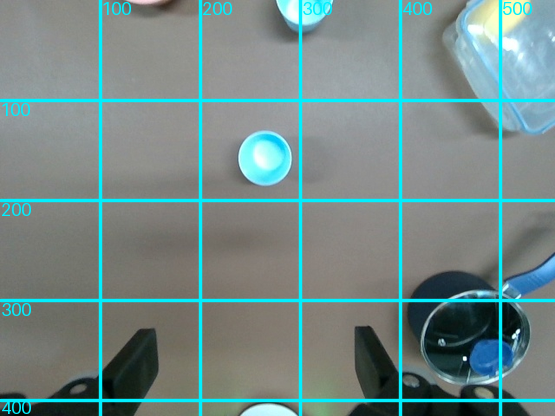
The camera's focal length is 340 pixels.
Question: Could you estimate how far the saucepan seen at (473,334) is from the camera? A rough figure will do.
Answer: About 21 inches

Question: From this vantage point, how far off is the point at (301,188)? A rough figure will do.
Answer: About 23 inches

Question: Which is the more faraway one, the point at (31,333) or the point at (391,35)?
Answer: The point at (31,333)

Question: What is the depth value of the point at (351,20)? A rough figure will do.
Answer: About 20 inches

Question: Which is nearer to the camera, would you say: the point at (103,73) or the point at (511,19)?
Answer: The point at (511,19)

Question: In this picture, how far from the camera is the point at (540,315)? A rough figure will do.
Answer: About 24 inches

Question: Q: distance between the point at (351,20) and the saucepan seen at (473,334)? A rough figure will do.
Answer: About 21 inches

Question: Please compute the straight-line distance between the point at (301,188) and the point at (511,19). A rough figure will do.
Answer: About 15 inches

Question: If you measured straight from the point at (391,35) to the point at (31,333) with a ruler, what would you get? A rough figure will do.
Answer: About 34 inches

